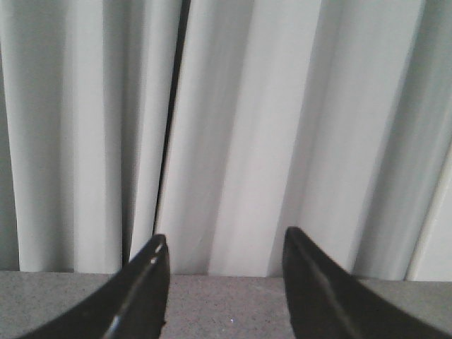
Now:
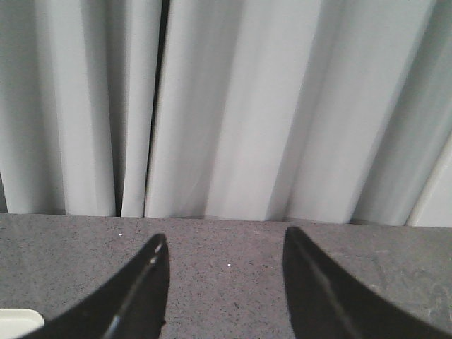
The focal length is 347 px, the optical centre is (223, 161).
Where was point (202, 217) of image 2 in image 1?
[205, 273]
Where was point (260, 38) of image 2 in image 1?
[255, 108]
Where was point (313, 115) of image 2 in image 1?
[306, 173]
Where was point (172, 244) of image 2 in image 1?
[176, 300]
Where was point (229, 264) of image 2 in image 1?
[231, 319]
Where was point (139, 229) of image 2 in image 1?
hidden
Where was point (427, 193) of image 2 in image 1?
[421, 247]
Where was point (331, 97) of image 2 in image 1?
[321, 157]
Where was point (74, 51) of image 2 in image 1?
[94, 122]
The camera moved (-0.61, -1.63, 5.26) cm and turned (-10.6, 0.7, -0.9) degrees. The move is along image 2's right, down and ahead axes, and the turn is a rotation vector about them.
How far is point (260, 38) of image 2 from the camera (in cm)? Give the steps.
Same point in image 1: (255, 108)
Lens distortion: small
With the camera's turn undone = (255, 108) rotated by (10.6, -0.7, 0.9) degrees = (254, 40)
Parallax in x = 254 − 260 = -6 px, too small to triangulate
Estimated depth ≈ 53.2 cm
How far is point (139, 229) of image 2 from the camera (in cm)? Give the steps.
Same point in image 1: hidden, so can't triangulate
Estimated depth ≈ 62.6 cm
